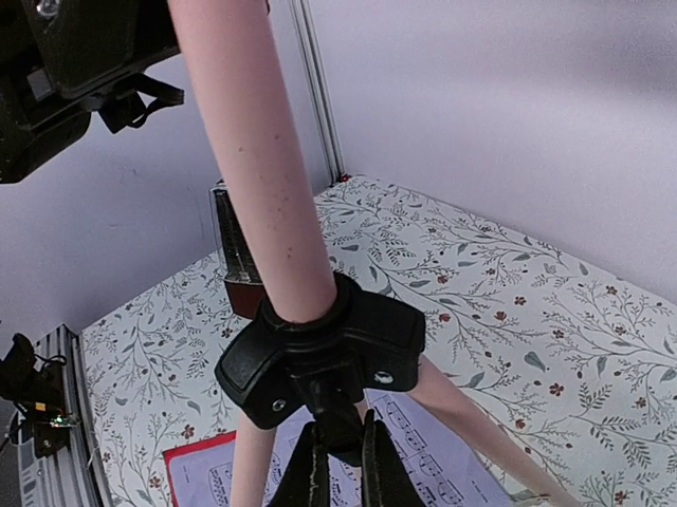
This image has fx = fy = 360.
Prompt: Coming at the tripod at [226, 42] from the side opposite the pink leg at [436, 393]: is that the left or right in the camera image?
Response: Left

Prompt: Suppose a radar at the camera lens pinged once. Would the echo off the tripod at [226, 42] arrive before the echo off the pink leg at [436, 393]?
Response: Yes

Prompt: Which would a tape measure from the camera show a smaller reading for, the pink leg at [436, 393] or the tripod at [226, 42]?
Response: The tripod

Prompt: If this photo were printed as a transparency, would the tripod at [226, 42] appear on the right or left when viewed face-down?
Response: Right

